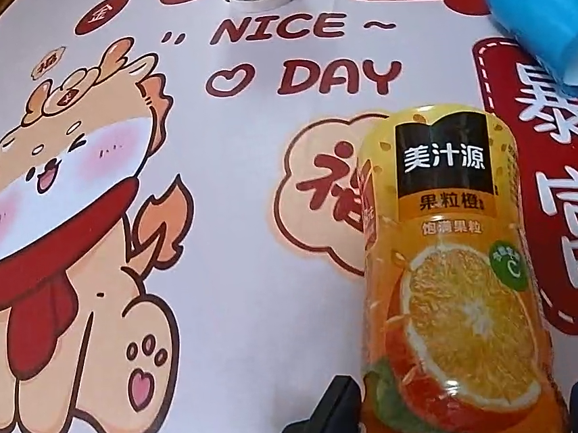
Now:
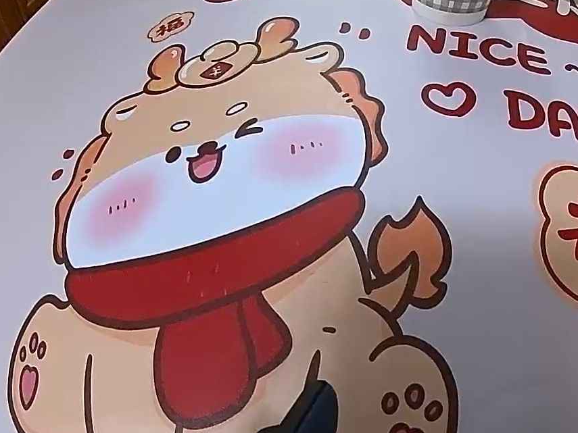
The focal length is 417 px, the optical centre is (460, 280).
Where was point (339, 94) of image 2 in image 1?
[143, 98]
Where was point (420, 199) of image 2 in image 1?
[178, 177]
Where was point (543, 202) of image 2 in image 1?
[289, 158]
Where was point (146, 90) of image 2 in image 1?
[22, 123]
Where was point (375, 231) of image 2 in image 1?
[141, 210]
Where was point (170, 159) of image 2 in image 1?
[28, 178]
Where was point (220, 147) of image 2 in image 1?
[58, 162]
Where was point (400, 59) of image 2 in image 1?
[200, 54]
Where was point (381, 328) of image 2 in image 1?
[132, 289]
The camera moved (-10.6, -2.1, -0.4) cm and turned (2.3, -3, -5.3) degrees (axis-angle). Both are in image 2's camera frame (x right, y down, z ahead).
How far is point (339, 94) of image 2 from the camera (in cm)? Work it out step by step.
Match in image 1: (143, 98)
Lens distortion: too large to triangulate
Estimated depth: about 19.5 cm
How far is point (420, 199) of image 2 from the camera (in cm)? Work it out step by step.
Match in image 1: (178, 177)
Lens distortion: too large to triangulate
Estimated depth: about 17.7 cm
